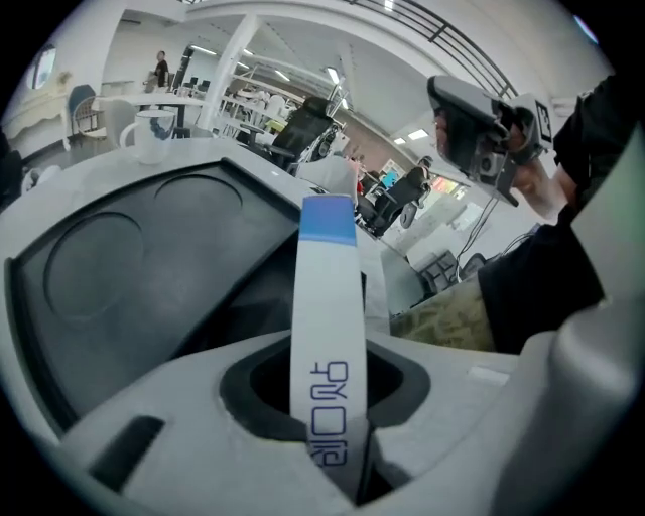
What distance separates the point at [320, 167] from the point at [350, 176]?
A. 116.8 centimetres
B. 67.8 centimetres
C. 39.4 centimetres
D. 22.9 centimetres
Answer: D. 22.9 centimetres
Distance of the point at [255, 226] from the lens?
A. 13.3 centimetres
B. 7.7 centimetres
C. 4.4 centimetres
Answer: A. 13.3 centimetres
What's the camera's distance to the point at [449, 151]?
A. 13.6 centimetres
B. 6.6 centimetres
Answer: A. 13.6 centimetres
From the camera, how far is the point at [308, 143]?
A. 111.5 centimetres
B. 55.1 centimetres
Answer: A. 111.5 centimetres
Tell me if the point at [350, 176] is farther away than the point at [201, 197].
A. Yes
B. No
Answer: A. Yes
